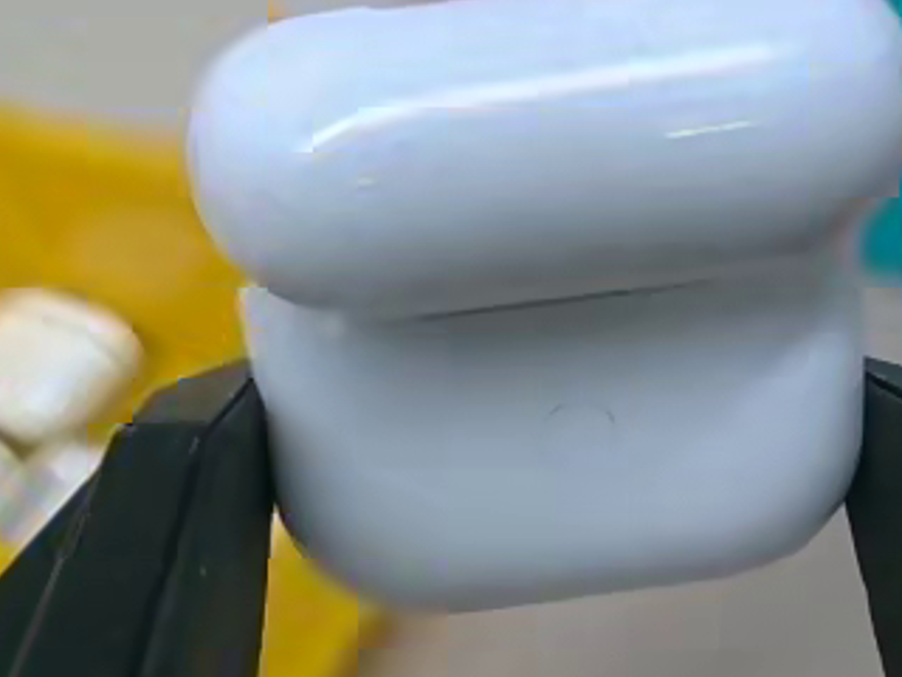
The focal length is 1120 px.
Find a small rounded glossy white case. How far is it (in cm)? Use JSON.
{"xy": [545, 227], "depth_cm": 7.5}
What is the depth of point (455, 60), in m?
0.075
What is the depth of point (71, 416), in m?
0.279
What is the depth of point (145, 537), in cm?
7.0
